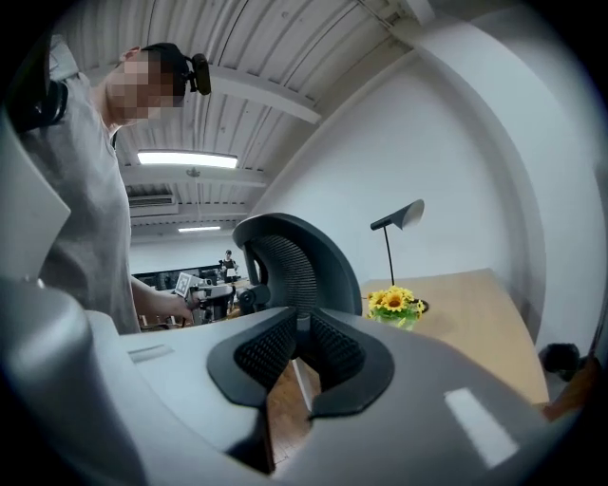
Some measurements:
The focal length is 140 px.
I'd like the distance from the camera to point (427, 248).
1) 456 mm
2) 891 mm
2)
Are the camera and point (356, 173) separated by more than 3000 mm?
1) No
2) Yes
1)
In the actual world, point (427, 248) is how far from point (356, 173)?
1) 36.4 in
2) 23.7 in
1)
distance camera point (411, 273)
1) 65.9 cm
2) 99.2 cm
2)
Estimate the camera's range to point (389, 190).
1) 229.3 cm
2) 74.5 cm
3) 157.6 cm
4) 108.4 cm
4)
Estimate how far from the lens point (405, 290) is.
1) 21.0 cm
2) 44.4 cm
2)
